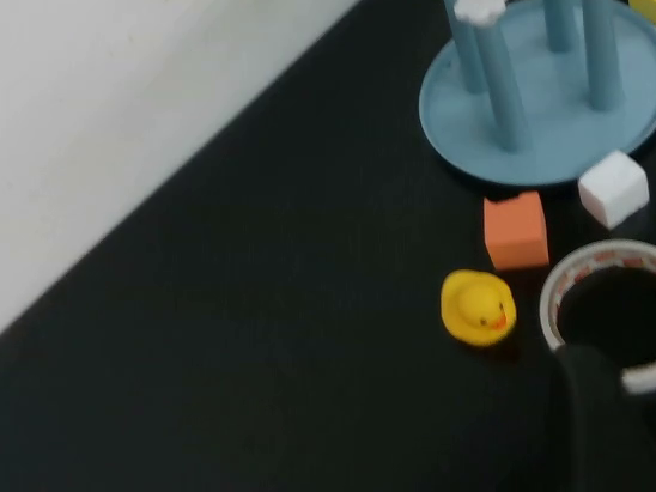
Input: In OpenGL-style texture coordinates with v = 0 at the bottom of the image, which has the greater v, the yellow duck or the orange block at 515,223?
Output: The orange block
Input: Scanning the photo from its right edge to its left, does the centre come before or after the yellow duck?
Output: After
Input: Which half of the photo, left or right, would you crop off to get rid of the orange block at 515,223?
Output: Right
